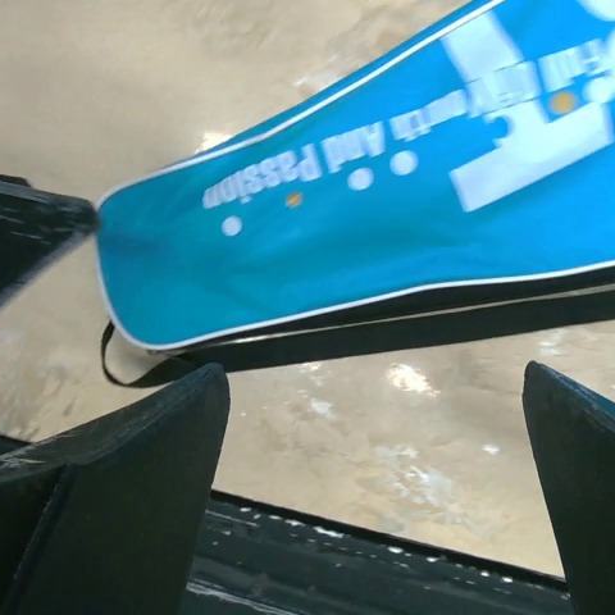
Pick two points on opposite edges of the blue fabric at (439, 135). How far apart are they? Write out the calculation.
Physical span ≈ 14.0 cm
Opposite edges: (421, 33), (465, 282)
Span in pixels = √((465 − 421)² + (282 − 33)²) = 253 px
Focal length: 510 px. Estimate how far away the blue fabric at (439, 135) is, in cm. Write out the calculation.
Distance from the camera = focal length × physical span ÷ span in pixels = 510 × 14.0 ÷ 253 = 28.2 cm
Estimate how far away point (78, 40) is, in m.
0.321
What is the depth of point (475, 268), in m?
0.282
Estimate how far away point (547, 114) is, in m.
0.257
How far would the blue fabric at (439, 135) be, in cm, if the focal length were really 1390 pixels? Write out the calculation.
Distance from the camera = focal length × physical span ÷ span in pixels = 1390 × 14.0 ÷ 253 = 76.9 cm
